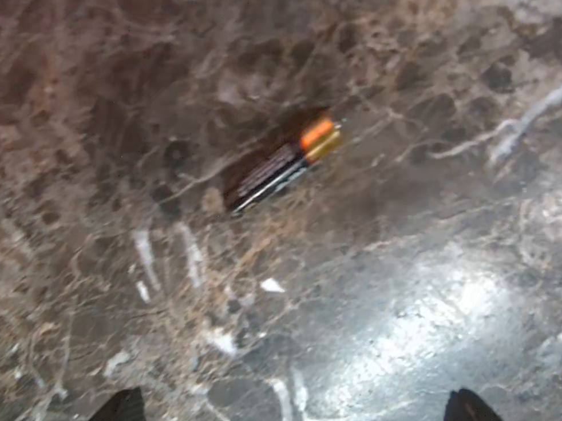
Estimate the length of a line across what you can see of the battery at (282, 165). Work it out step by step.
Actual size ≈ 4.3 cm
Edge pixels: (228, 209), (337, 123)
Size in pixels = √((337 - 228)² + (209 - 123)²) = 139 px
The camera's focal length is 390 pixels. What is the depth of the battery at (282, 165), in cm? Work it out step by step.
Distance from the camera = focal length · actual size / size in pixels = 390 · 4.3 / 139 = 12.1 cm
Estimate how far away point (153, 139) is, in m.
0.131
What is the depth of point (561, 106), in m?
0.115
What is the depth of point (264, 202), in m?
0.133
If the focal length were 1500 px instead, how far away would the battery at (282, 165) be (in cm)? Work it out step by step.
Distance from the camera = focal length · actual size / size in pixels = 1500 · 4.3 / 139 = 46.4 cm
